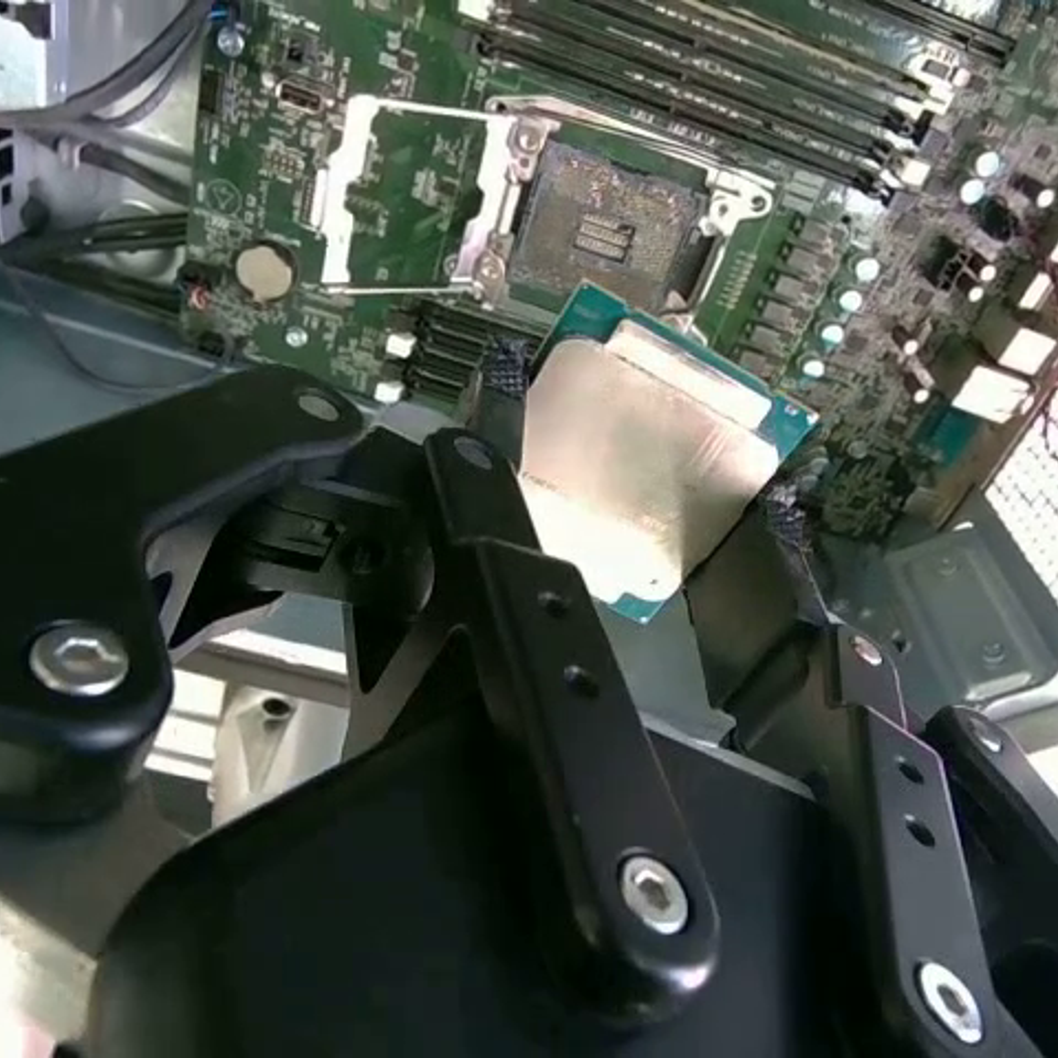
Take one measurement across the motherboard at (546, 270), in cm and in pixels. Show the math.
True size: about 30.4 cm
Endpoints: (186, 270), (1028, 270)
Size in the image = 1028 - 186 = 842 px
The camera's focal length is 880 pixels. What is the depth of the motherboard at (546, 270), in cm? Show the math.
Depth = focal length * true size / size in the image = 880 * 30.4 / 842 = 31.8 cm
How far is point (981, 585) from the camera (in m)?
0.298
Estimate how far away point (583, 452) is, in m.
0.144
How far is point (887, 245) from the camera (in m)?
0.310
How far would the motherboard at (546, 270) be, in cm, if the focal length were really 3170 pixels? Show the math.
Depth = focal length * true size / size in the image = 3170 * 30.4 / 842 = 114.5 cm
